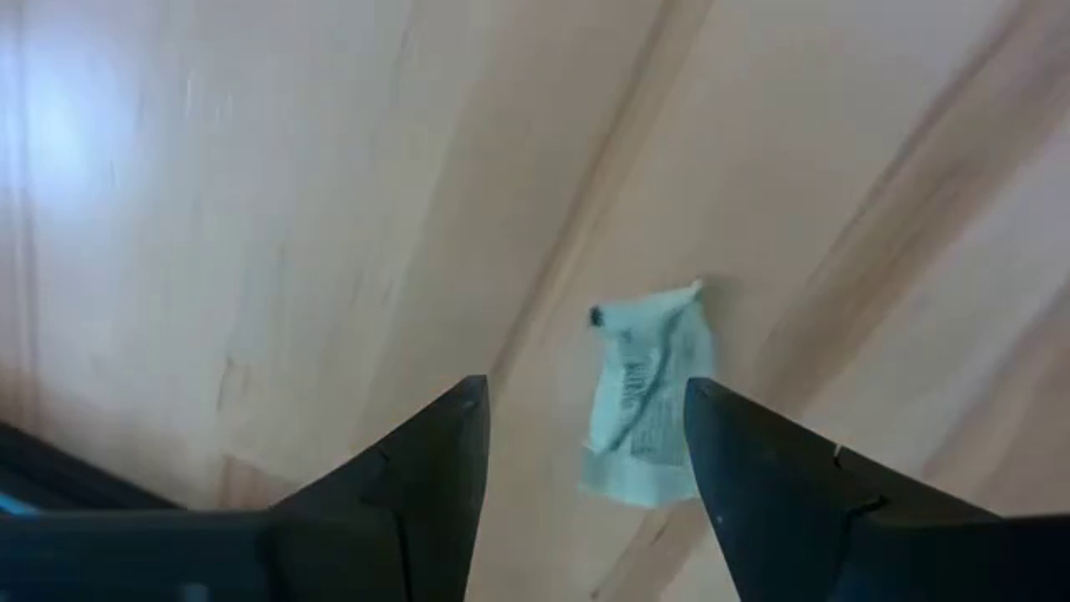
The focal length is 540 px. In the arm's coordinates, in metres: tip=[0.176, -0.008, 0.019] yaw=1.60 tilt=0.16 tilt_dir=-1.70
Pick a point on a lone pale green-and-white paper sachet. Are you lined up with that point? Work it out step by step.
Lone pale green-and-white paper sachet: pixel (644, 412)
Spot straight below the gripper: (597, 351)
Gap right in the image ≈ 0.012 m
Gap up in the image ≈ -0.015 m
Image right, in the arm's axes = (cos(yaw), sin(yaw)) = (cos(1.60), sin(1.60)) = (-0.029, 1.000)
Image up, in the arm's axes = (-sin(yaw), cos(yaw)) = (-1.000, -0.029)
Move = gap right * image right + gap up * image up = 0.012 * (-0.029, 1.000) + (-0.015) * (-1.000, -0.029) = (0.015, 0.012) m
Target = tip + move = (0.176, -0.008) + (0.015, 0.012) = (0.191, 0.004) m
Length of the move = sqrt(0.015^2 + 0.012^2) = 0.019 m
Lined up (within 0.02 m)? 0.019 < 0.02, so yes
